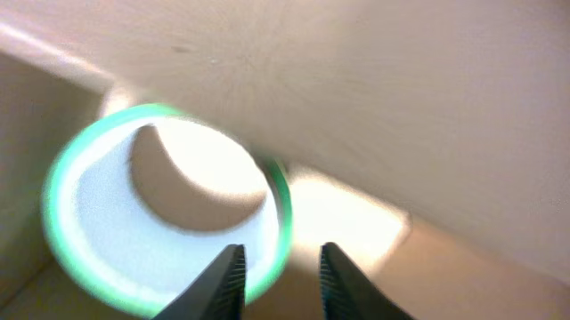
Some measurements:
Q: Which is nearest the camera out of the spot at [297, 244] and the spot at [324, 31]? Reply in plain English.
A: Comparing the spot at [297, 244] and the spot at [324, 31], the smaller distance from the camera belongs to the spot at [324, 31].
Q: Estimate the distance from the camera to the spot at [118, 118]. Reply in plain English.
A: The spot at [118, 118] sits 4.0 inches from the camera.
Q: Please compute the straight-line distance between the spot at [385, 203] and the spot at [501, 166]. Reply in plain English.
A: From the spot at [385, 203] to the spot at [501, 166] it is 2.9 inches.
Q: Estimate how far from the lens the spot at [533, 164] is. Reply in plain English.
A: Seen from the camera, the spot at [533, 164] lies at a depth of 6.9 inches.
